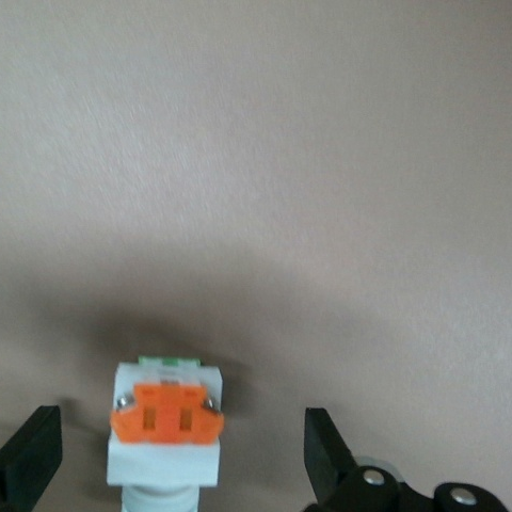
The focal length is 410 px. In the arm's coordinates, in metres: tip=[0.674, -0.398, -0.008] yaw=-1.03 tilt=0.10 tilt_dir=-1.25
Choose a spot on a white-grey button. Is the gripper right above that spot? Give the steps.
White-grey button: at (164, 463)
Spot straight below the gripper: (184, 416)
Gap right in the picture ≈ -0.008 m
Gap up in the picture ≈ -0.003 m
Picture right, in the arm's axes = (cos(yaw), sin(yaw)) = (cos(-1.03), sin(-1.03)) = (0.515, -0.857)
Picture up, in the arm's axes = (-sin(yaw), cos(yaw)) = (0.857, 0.515)
Move = gap right × picture right + gap up × picture up = -0.008 × (0.515, -0.857) + (-0.003) × (0.857, 0.515) = (-0.007, 0.005) m
New position = tip + move = (0.674, -0.398) + (-0.007, 0.005) = (0.667, -0.393) m
Distance to move = √((-0.007)² + 0.005²) = 0.009 m
Lined up (within 0.02 m)? 0.009 < 0.02, so yes
